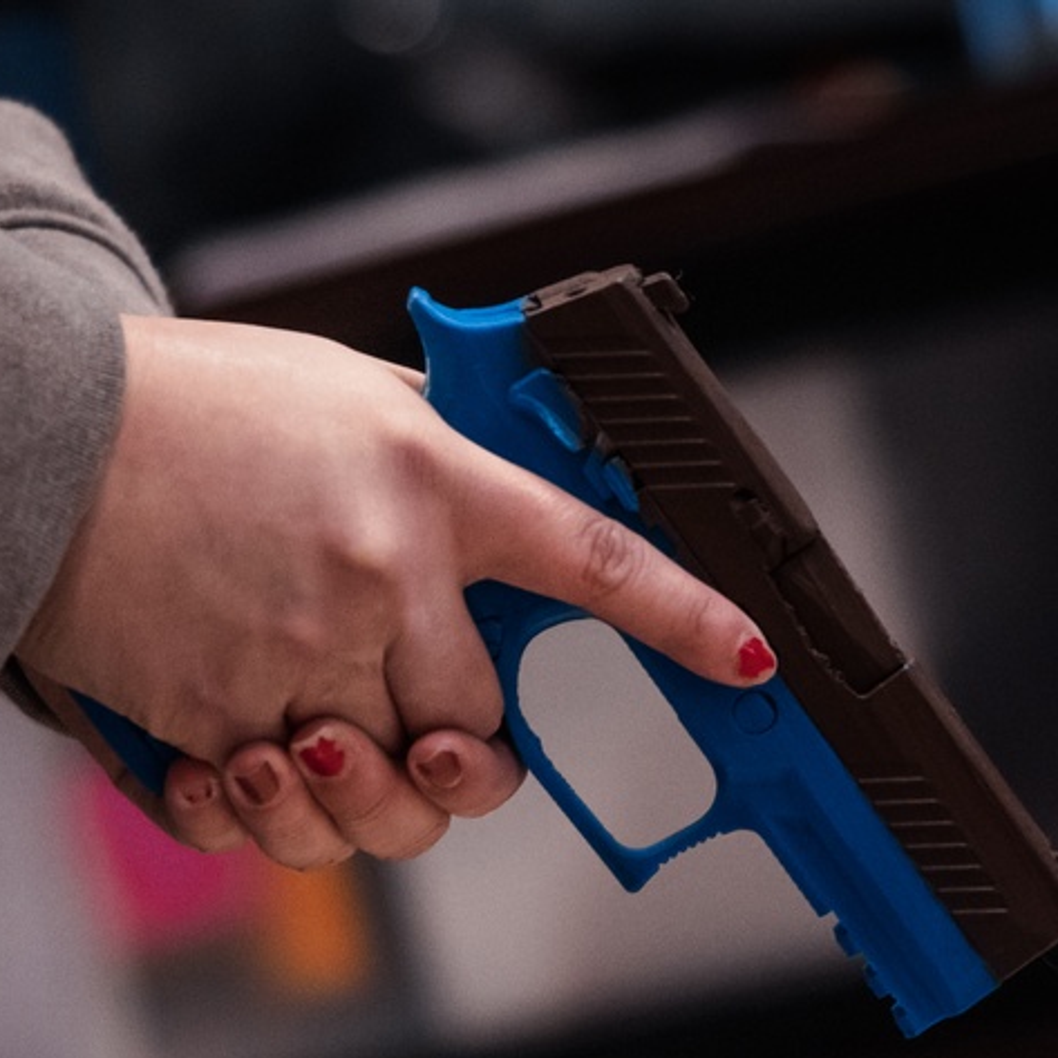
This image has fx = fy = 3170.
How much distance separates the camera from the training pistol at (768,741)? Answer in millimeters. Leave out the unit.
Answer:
661
